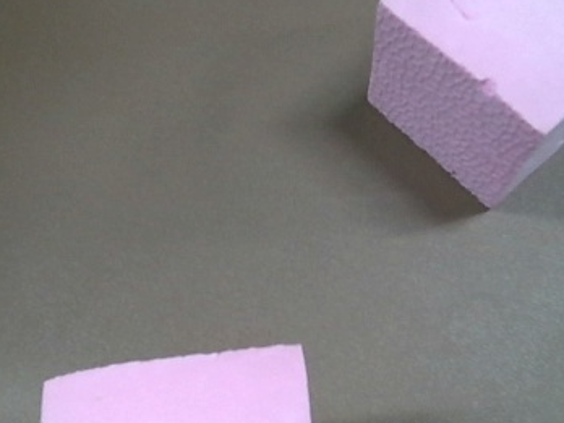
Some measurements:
**How much further from the camera does the spot at pixel [315, 303] appear to be than the spot at pixel [431, 64]? Measure in mm.**
Looks like 30 millimetres.

**How much further from the camera does the spot at pixel [245, 331] appear to be than the spot at pixel [459, 94]? Measure in mm.**
Looks like 28 millimetres.

**How much further from the camera does the spot at pixel [341, 119] appear to be than the spot at pixel [480, 117]? Measure in mm.**
Looks like 52 millimetres.

**Work out how far the spot at pixel [31, 263] is from the camera's viewpoint. Measure in mm.**
I'd estimate 226 millimetres.

**How far apart are the spot at pixel [480, 117] and the spot at pixel [341, 119] in real space, point to point? Measure in mm.**
Somewhere around 63 millimetres.

